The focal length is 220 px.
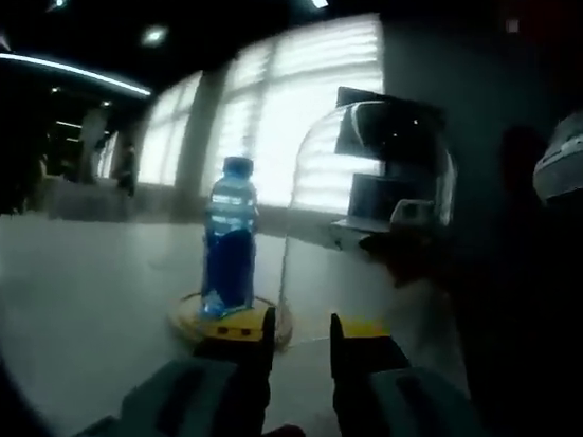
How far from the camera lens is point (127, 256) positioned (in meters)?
0.500

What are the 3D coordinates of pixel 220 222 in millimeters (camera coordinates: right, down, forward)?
(-84, 5, 255)

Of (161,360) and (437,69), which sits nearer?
(161,360)

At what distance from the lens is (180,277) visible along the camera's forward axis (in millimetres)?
458

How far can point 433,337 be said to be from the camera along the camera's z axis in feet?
0.902

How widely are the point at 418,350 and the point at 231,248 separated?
0.296 metres

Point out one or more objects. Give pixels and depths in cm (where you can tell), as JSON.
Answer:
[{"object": "clear glass dome cover", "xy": [369, 190]}, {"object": "blue Mizone bottle", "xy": [229, 241], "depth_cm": 25.9}]

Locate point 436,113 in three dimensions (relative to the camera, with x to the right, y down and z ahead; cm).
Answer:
(80.0, -59.1, 96.1)

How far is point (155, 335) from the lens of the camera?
22.2cm

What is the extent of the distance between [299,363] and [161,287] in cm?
31.1

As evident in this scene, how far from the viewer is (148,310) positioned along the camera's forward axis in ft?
0.916

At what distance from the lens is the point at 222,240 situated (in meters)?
0.259

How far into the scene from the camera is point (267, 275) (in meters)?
0.582

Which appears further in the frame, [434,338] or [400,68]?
[400,68]

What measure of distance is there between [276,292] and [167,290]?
23.2 cm

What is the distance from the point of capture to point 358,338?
8.7cm

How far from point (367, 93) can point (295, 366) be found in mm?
1224

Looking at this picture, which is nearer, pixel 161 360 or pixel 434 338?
pixel 161 360
